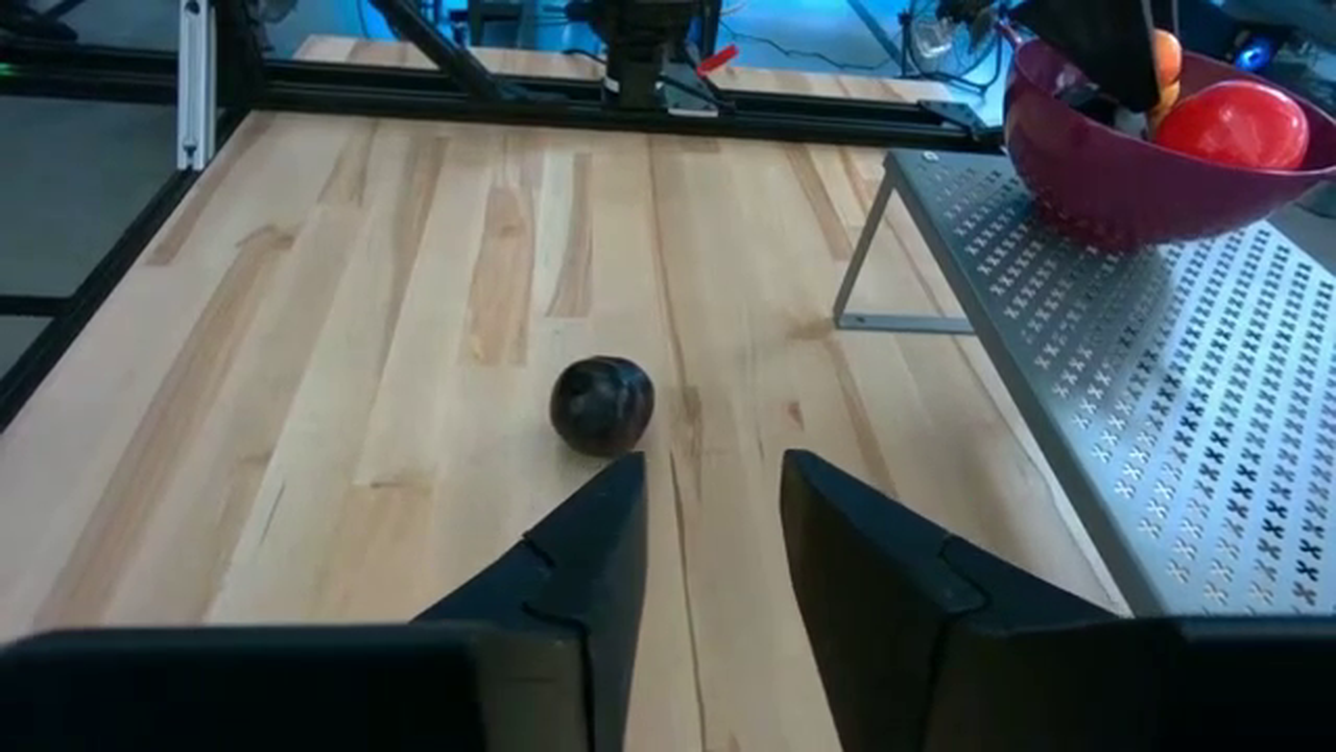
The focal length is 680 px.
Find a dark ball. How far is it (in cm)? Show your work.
Location: (600, 408)
Endpoints: (550, 407), (652, 407)
Apparent size = 652 - 550 = 102 px
Physical size: about 5.6 cm
Depth = focal length * physical size / apparent size = 680 * 5.6 / 102 = 37.3 cm
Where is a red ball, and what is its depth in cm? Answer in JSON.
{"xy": [1236, 124], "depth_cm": 28.8}
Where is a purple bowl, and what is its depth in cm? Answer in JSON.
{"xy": [1130, 195], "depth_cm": 30.3}
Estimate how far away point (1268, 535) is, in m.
0.238
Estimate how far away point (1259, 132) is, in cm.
28.4
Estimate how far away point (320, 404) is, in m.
0.405
